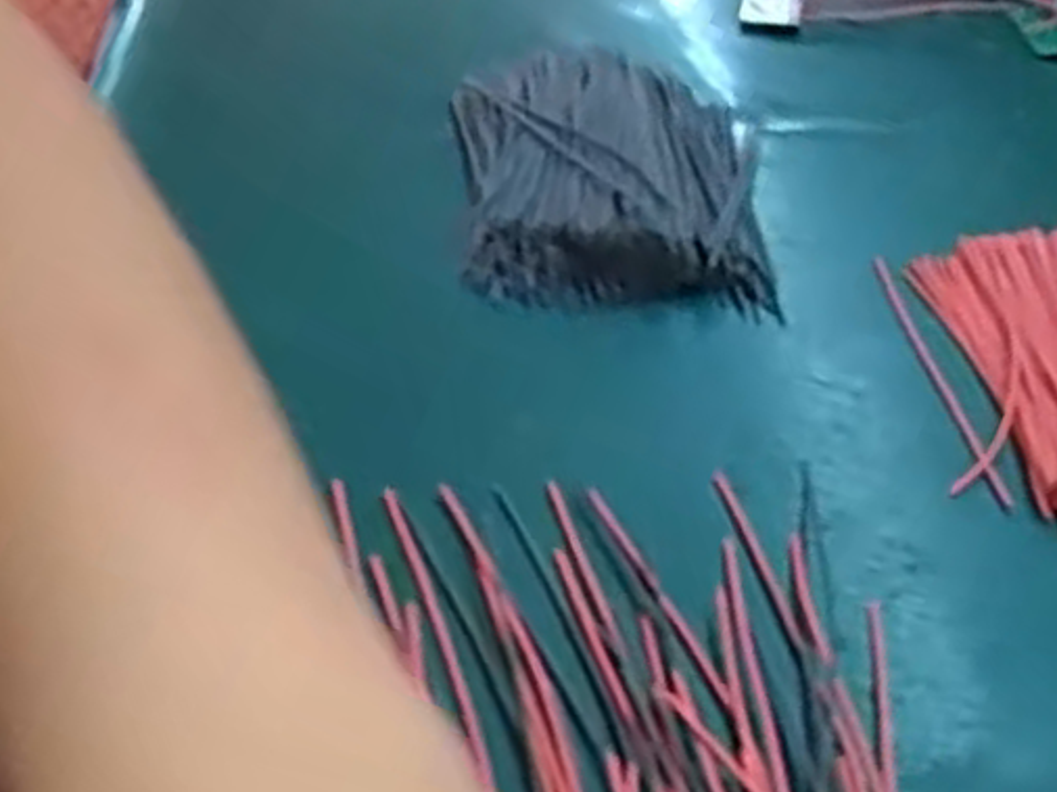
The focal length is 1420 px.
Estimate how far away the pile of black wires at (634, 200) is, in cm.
45.9
